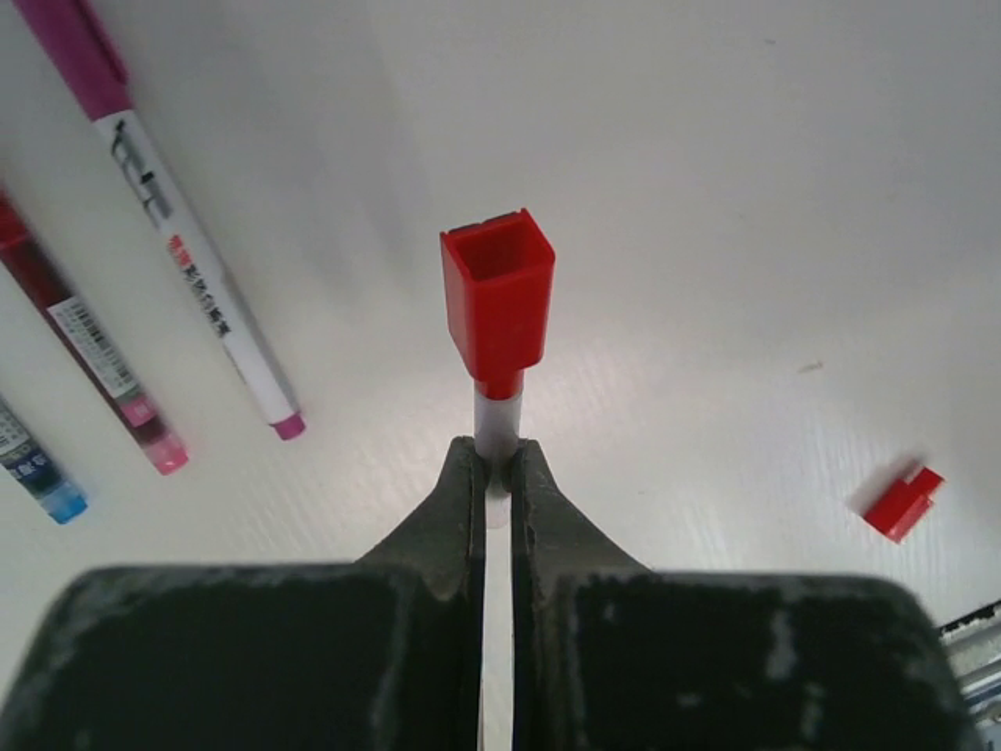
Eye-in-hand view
Q: What would you say the width of the red cap at (498,262) is?
A: approximately 15 mm
Q: I want the one farther from the camera, the pen at (64,312) or the red cap at (498,262).
A: the pen
